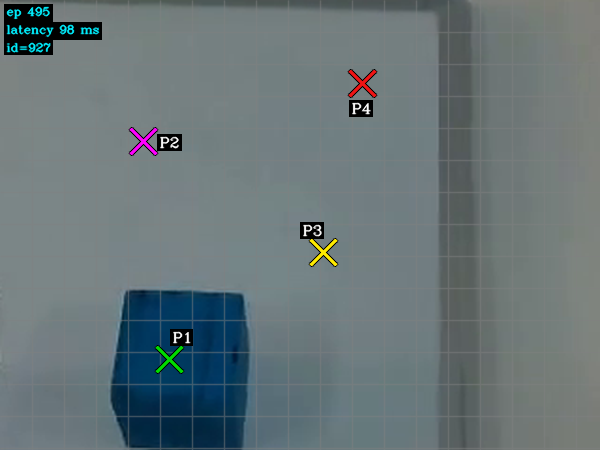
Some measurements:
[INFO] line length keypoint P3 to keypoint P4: 11 cm
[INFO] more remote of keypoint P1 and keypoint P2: keypoint P2
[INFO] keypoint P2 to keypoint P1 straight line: 17 cm
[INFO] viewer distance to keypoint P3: 53 cm
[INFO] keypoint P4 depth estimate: 59 cm
